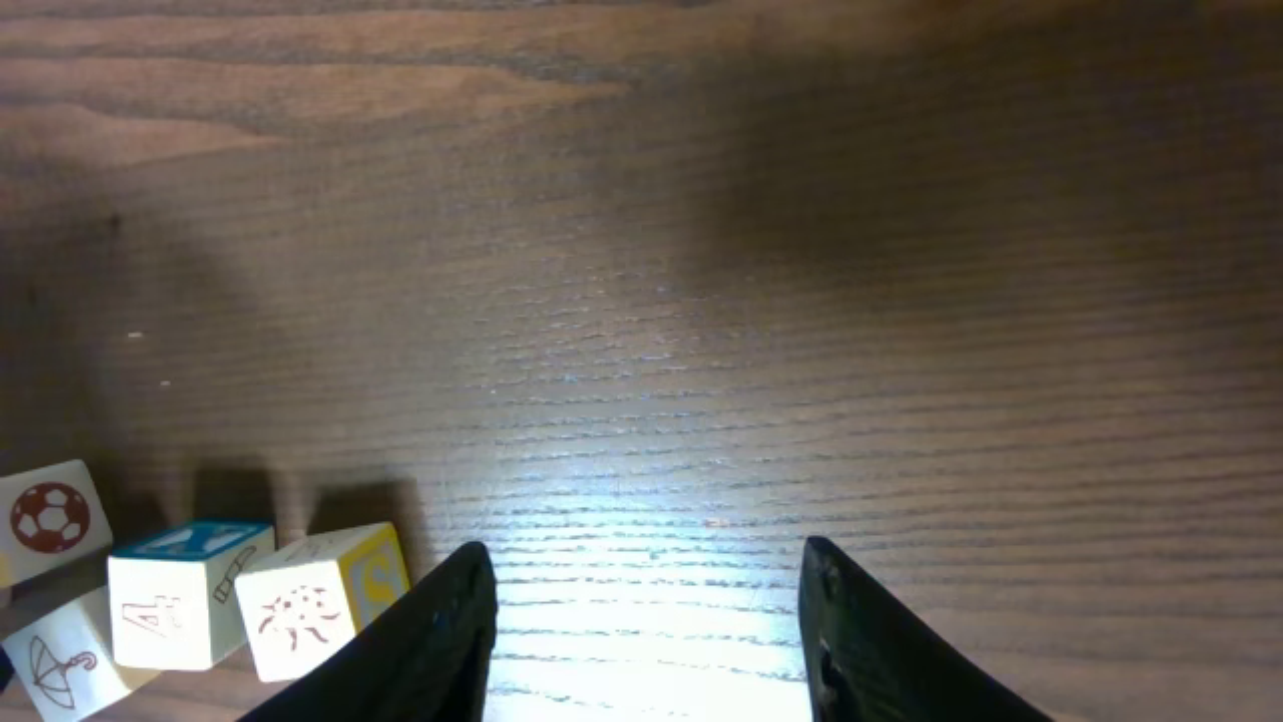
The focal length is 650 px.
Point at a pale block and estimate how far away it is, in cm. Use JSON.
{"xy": [171, 574], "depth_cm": 17.3}
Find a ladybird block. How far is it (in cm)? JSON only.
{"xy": [55, 530], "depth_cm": 19.2}
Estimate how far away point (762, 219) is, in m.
0.173
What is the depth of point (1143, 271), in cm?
16.2
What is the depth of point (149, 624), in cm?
17.4
